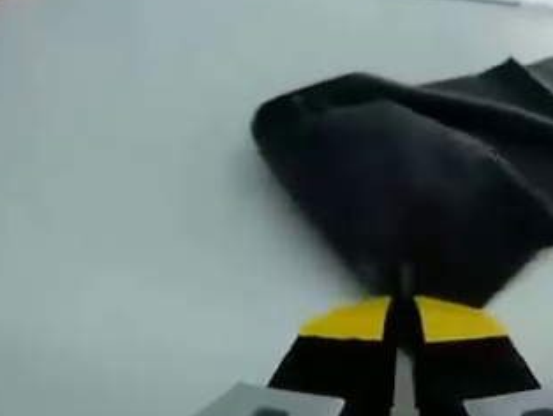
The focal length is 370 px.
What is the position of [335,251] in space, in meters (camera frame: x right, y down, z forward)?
(0.023, 0.017, 0.146)

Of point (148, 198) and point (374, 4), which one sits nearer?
point (148, 198)

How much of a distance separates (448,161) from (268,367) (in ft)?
0.352

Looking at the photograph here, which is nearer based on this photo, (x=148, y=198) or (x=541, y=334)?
(x=541, y=334)

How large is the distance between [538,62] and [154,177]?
0.272m

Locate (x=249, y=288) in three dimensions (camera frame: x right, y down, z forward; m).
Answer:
(-0.012, 0.030, 0.142)

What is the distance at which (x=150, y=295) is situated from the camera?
145 mm

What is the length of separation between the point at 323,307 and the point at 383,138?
0.073 metres

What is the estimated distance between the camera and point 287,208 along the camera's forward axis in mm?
163

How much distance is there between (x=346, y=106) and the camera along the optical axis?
172mm

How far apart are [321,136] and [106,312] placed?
0.396 feet

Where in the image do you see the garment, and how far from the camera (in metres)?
(439, 166), 0.140 metres

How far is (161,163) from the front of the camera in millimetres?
192

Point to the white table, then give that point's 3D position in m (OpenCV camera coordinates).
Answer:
[85, 166], at (-0.114, -0.018, 0.199)

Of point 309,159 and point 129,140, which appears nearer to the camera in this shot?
point 309,159

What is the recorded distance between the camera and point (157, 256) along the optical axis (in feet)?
0.513

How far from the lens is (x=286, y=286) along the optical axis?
140mm

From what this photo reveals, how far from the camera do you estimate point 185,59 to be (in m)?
0.261

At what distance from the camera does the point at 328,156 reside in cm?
15.3
